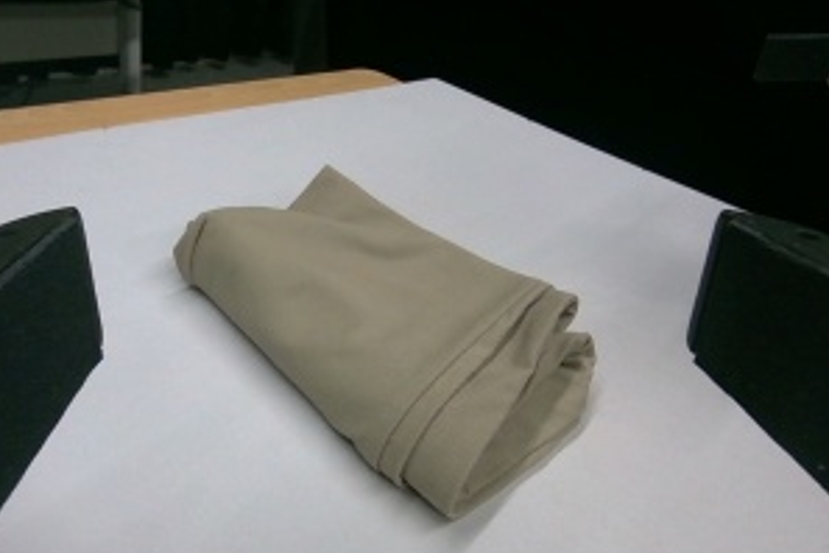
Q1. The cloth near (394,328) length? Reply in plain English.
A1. The actual length of the cloth near (394,328) is close to 18.3 centimeters.

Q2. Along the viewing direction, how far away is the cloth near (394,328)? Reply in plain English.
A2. The z-distance from the camera to the cloth near (394,328) is 25.3 centimeters.

